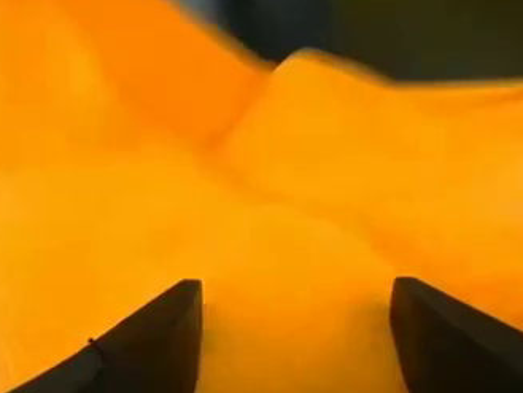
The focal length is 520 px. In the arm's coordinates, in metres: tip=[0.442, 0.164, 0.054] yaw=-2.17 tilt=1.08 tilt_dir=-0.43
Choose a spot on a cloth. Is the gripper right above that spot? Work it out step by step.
Cloth: pixel (301, 178)
Going straight down, the gripper lands at: (308, 327)
Gap right in the image ≈ -0.001 m
Gap up in the image ≈ 0.058 m
Image right, in the arm's axes = (cos(yaw), sin(yaw)) = (cos(-2.17), sin(-2.17)) = (-0.564, -0.826)
Image up, in the arm's axes = (-sin(yaw), cos(yaw)) = (0.826, -0.564)
Move = gap right * image right + gap up * image up = -0.001 * (-0.564, -0.826) + 0.058 * (0.826, -0.564) = (0.048, -0.032) m
Goal = tip + move = (0.442, 0.164) + (0.048, -0.032) = (0.490, 0.132) m
Length of the move = sqrt(0.048^2 + (-0.032)^2) = 0.058 m
Lined up (within 0.02 m)? 0.058 >= 0.02, so no
